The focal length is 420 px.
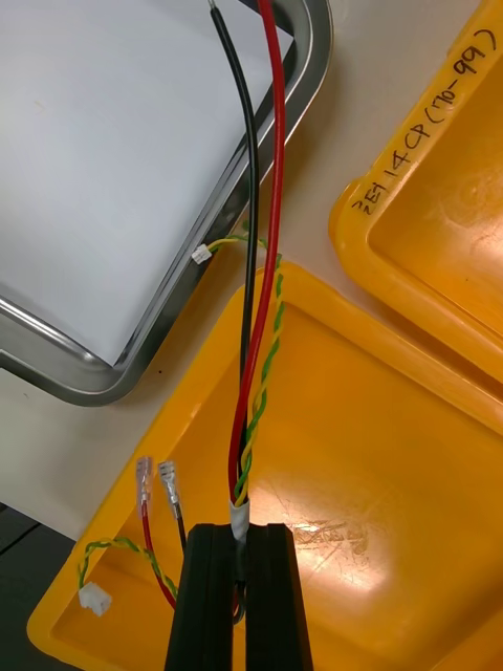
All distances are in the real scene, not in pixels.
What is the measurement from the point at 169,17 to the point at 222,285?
5.60 inches

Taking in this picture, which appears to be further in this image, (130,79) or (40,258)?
(40,258)

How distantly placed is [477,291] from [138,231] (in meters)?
0.207

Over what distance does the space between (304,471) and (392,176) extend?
0.207 meters

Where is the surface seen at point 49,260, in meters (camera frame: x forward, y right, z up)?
(0.254, -0.119, 0.046)

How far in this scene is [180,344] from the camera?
27.1 centimetres

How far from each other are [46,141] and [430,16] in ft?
0.699

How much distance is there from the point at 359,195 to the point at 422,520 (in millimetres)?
253

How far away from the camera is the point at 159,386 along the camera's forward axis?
0.282 metres

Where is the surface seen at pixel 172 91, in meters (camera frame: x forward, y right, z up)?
(0.219, -0.038, 0.130)

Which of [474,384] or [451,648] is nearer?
[474,384]

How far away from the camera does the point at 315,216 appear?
0.242 metres

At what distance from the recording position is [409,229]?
0.785 ft

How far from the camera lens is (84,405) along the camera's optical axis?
255 millimetres

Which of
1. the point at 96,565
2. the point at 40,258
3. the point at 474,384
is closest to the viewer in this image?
the point at 474,384

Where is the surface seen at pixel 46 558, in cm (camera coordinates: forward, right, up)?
(74.7, -35.8, -40.7)

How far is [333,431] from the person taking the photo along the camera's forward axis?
11.20 inches

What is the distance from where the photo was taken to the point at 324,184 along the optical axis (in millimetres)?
236

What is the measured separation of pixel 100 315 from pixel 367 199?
0.574 feet

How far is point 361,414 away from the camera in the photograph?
0.915 feet

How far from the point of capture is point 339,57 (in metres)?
0.214

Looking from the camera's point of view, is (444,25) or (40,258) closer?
(444,25)

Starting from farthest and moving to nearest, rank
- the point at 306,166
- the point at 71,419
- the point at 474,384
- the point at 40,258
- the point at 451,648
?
the point at 451,648 → the point at 71,419 → the point at 40,258 → the point at 306,166 → the point at 474,384
